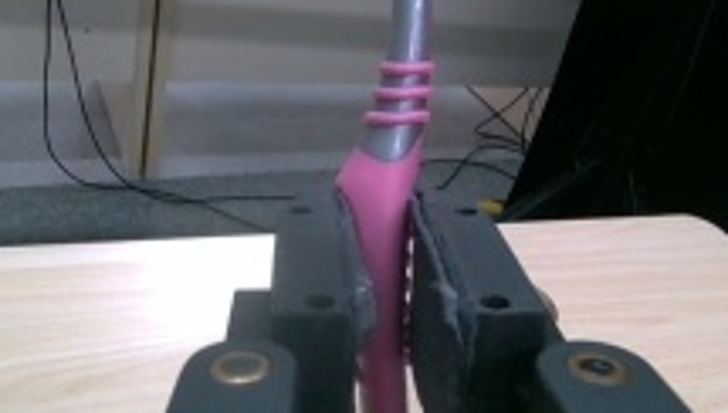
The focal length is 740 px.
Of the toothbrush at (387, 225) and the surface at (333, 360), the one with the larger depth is the toothbrush at (387, 225).
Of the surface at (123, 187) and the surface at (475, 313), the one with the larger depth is the surface at (123, 187).
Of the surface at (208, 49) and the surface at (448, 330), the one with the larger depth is the surface at (208, 49).
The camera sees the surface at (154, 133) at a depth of 154.0 centimeters.
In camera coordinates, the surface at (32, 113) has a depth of 143.6 centimeters.
